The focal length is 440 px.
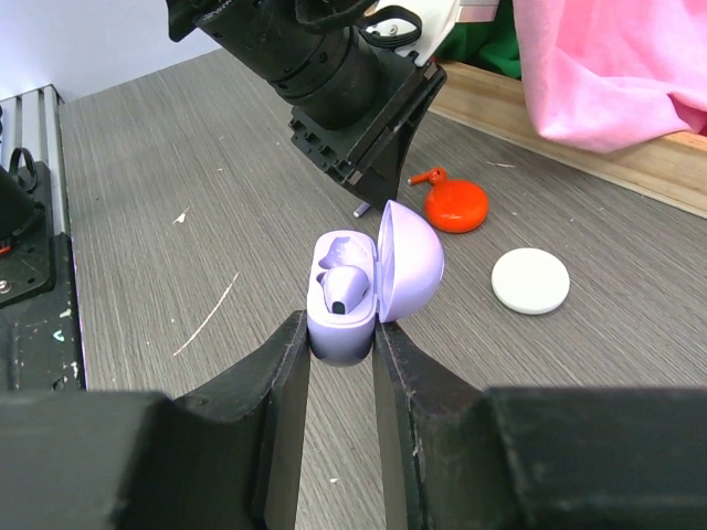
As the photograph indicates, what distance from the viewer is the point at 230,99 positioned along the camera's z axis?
1.695ft

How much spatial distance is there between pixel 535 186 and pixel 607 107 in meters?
0.080

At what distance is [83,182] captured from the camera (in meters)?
0.452

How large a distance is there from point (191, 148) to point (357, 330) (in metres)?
0.411

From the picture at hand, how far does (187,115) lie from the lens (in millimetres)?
510

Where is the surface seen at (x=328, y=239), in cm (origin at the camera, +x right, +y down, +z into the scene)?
(-0.7, -1.1, 15.0)

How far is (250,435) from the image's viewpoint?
6.0cm

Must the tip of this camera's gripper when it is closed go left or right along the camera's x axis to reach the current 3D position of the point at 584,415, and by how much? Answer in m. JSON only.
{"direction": "right", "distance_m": 0.020}

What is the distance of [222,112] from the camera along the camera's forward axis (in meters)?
0.502

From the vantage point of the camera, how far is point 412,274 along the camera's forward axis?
0.117m

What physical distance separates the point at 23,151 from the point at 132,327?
24.0 cm

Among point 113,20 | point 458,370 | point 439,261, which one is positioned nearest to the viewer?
point 439,261

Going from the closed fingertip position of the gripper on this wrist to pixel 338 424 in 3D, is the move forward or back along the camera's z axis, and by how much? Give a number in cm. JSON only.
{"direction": "forward", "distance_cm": 11.1}

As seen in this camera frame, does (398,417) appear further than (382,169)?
No

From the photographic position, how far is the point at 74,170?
1.538 ft

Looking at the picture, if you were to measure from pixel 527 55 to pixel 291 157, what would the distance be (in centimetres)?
23.2

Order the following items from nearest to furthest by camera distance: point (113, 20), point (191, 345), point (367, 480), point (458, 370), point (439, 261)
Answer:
point (439, 261)
point (367, 480)
point (458, 370)
point (191, 345)
point (113, 20)

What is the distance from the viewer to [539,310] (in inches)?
10.97

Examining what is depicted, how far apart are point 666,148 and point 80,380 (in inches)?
17.60

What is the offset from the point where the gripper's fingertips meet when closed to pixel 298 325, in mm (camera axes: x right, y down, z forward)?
(-12, -1, -21)

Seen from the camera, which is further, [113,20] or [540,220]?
[113,20]

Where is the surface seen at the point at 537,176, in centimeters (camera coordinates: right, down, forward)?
(16.2, -8.0, 36.8)

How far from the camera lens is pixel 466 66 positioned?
39.3 centimetres

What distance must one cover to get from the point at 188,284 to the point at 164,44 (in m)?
0.454

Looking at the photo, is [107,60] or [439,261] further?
[107,60]

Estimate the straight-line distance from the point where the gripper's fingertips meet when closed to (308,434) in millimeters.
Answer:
137

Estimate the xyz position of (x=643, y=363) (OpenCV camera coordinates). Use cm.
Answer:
(17.8, 5.6, 25.8)
